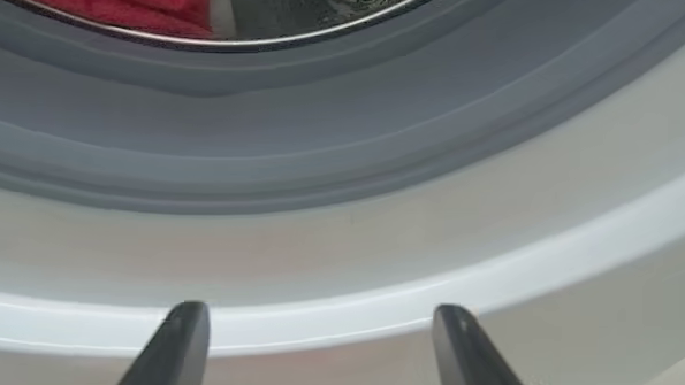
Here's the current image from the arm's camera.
The segment joining the surface at <174, 172> and the surface at <146, 307> has a length of 74 mm.
In this photo, of the surface at <197, 198> and the surface at <320, 312>, the one closer to the camera is the surface at <197, 198>.
The surface at <212, 147> sits 166 mm from the camera.
Ranking the surface at <174, 172> and the surface at <495, 233> by depth, the farther comes out as the surface at <495, 233>.
The distance separating the surface at <495, 233> and the surface at <272, 295> is roughly 92 mm.
The camera depth at the surface at <272, 295> is 223 mm.
The photo places the surface at <146, 307> at a depth of 217 mm.
